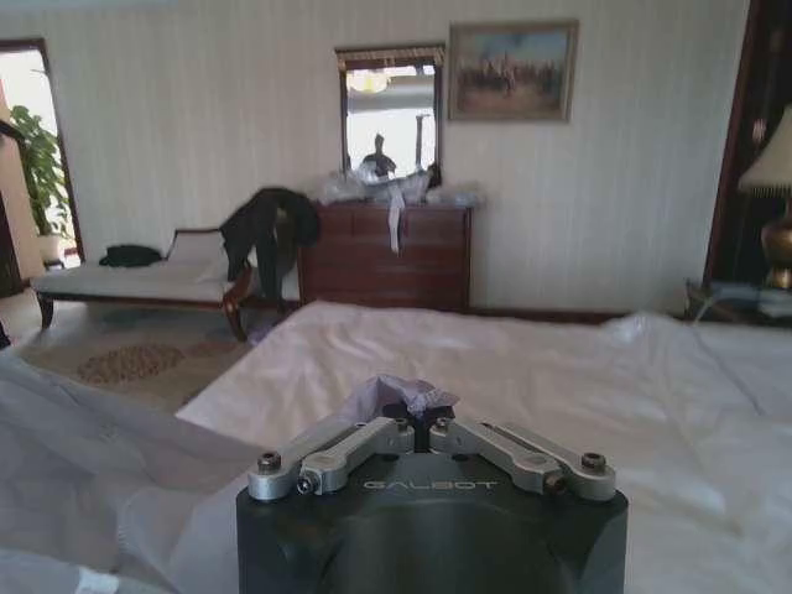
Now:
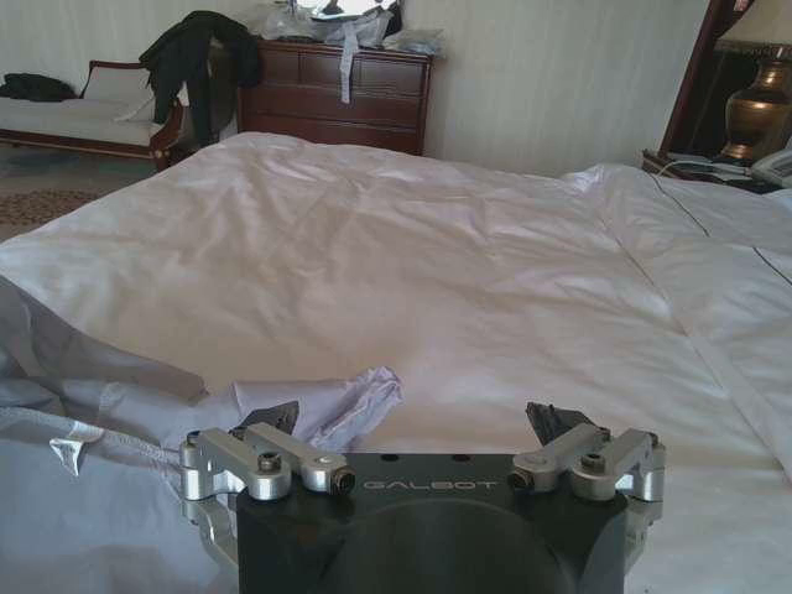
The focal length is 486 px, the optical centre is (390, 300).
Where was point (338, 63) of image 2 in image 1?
[387, 219]
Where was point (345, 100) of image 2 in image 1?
[395, 249]
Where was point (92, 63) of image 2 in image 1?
[176, 231]
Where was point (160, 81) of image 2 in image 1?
[233, 247]
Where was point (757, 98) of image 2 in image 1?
[789, 232]
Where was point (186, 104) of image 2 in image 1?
[254, 265]
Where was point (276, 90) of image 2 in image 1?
[333, 245]
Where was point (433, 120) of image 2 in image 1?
[477, 256]
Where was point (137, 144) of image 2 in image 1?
[212, 300]
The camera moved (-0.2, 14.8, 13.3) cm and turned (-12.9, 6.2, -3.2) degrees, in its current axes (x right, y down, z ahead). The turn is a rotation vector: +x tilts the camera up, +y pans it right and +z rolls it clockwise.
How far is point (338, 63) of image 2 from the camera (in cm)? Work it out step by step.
Match in image 1: (387, 219)
Lens distortion: small
Without the rotation = (387, 219) rotated by (12.9, -6.2, 3.2) degrees = (340, 98)
Disparity in y = 98 - 63 = 35 px
Pixels from centre = 98 - 300 = -202 px
Depth = (focal length · move down - pixels from centre · move ahead) / disparity = (486 · 14.8 - (-202) · 13.3) / 35 = (7192.8 - (-2686.6)) / 35 = 9879.4 / 35 = 282.3 cm
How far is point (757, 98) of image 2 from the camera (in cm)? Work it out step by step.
Match in image 1: (789, 232)
Lens distortion: small
Without the rotation = (789, 232) rotated by (12.9, -6.2, 3.2) degrees = (731, 146)
Disparity in y = 146 - 98 = 48 px
Pixels from centre = 146 - 300 = -154 px
Depth = (focal length · move down - pixels from centre · move ahead) / disparity = (486 · 14.8 - (-154) · 13.3) / 48 = (7192.8 - (-2048.2)) / 48 = 9241 / 48 = 192.5 cm
